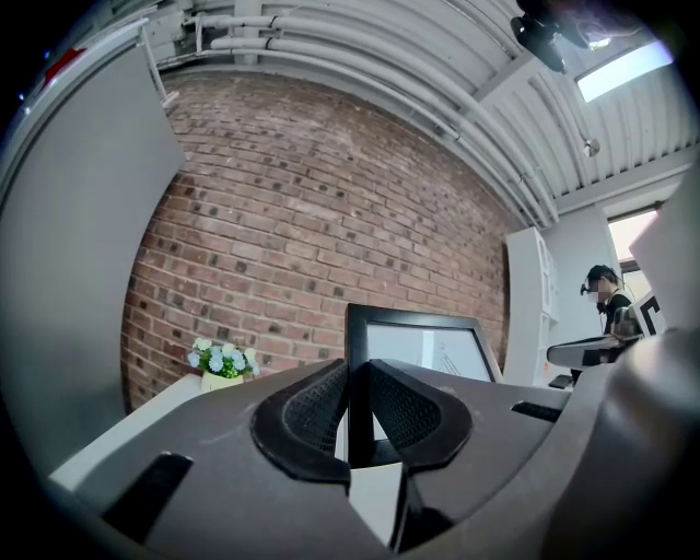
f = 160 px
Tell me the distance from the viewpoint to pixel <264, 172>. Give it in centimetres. Roughly 56 centimetres.
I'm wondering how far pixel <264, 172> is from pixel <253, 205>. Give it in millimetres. That's roughly 162 millimetres.
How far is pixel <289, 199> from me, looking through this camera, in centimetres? Pixel <289, 199> sits about 59 centimetres away.
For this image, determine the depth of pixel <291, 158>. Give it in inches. Somewhere near 24 inches.
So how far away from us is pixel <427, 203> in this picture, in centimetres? The depth is 84 centimetres.
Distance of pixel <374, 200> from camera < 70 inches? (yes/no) yes
